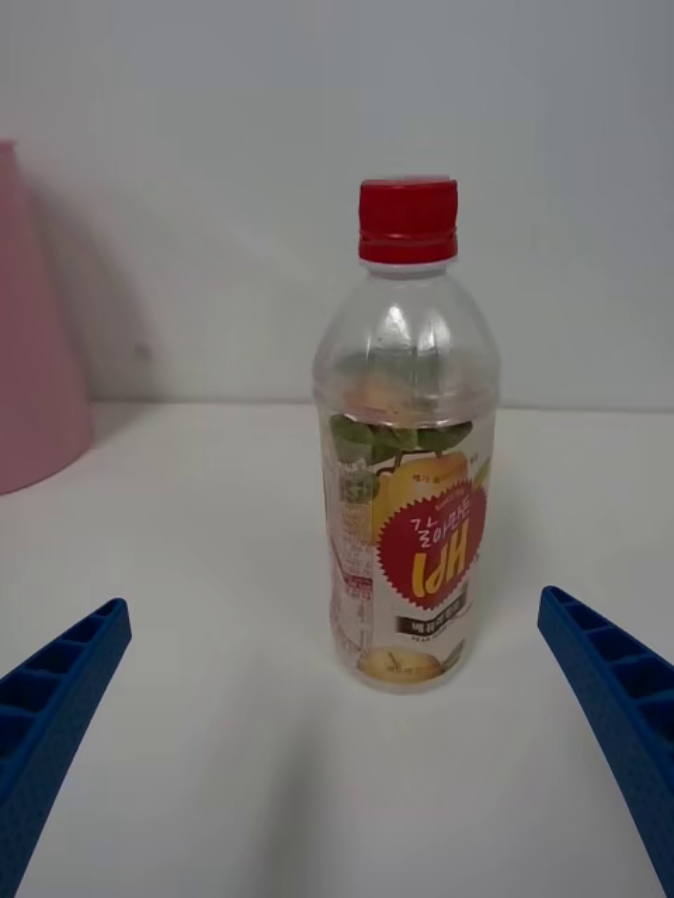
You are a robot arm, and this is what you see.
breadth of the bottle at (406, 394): 6.0 centimetres.
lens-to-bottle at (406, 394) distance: 17.4 centimetres.
